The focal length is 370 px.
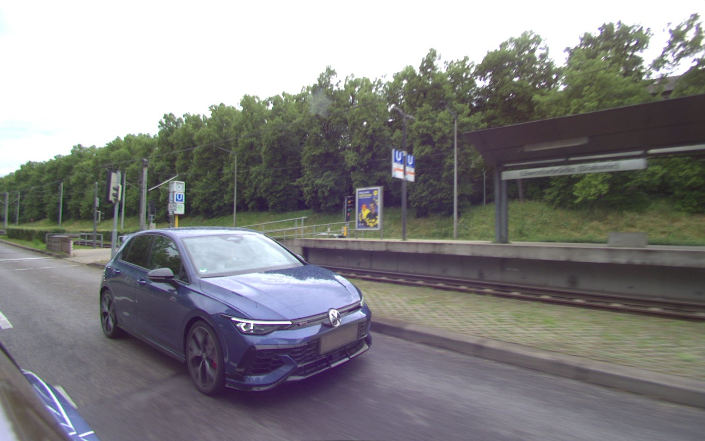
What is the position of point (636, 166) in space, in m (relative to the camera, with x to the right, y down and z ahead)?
(8.39, -1.48, 10.63)

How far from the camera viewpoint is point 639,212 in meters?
26.1

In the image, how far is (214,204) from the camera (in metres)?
53.9

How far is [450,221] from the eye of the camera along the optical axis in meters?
32.7

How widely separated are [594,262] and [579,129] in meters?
3.56

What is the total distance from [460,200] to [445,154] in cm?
422

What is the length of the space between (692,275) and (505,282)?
3944 mm

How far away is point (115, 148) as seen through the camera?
7696cm

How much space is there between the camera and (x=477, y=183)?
42.4m

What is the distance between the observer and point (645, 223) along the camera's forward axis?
24747mm

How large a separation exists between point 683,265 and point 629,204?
79.0ft

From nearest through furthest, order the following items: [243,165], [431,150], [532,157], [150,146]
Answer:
[532,157]
[431,150]
[243,165]
[150,146]

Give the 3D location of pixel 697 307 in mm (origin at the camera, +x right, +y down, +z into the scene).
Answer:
(6571, 1598, 6870)

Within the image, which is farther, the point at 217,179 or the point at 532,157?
the point at 217,179

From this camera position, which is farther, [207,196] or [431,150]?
[207,196]

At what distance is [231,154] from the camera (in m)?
50.3

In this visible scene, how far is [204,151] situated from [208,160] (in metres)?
1.35

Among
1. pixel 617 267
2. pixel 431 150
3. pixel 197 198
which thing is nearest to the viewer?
pixel 617 267

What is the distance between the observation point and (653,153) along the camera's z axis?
423 inches

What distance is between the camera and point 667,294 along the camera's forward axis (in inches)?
322

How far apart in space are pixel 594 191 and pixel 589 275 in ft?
63.9

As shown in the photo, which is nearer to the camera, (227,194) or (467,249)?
(467,249)

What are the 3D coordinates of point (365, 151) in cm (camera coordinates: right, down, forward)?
(198, -693, 3890)
